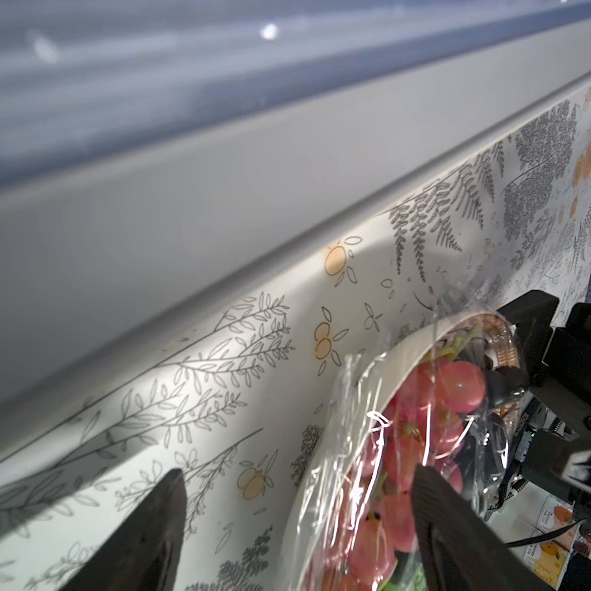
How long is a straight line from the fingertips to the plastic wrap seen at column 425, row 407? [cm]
~7.5cm.

